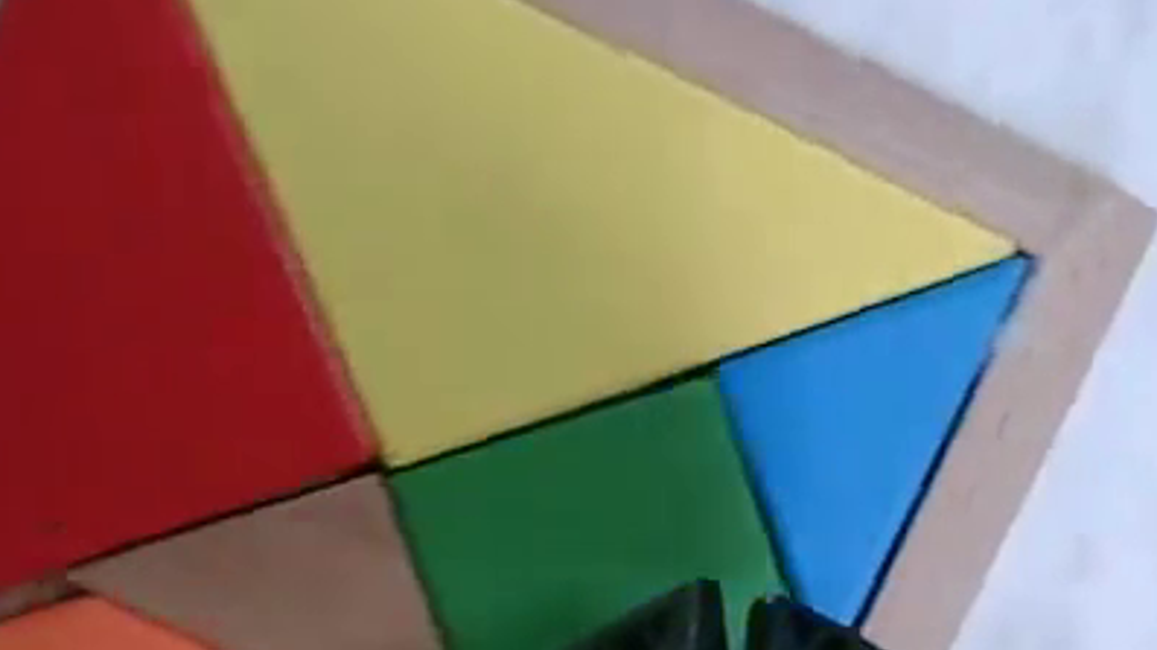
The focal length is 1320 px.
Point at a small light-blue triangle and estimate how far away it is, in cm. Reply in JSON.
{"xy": [855, 427], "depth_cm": 14.3}
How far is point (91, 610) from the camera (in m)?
0.140
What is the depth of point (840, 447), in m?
0.143
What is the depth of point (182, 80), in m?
0.134
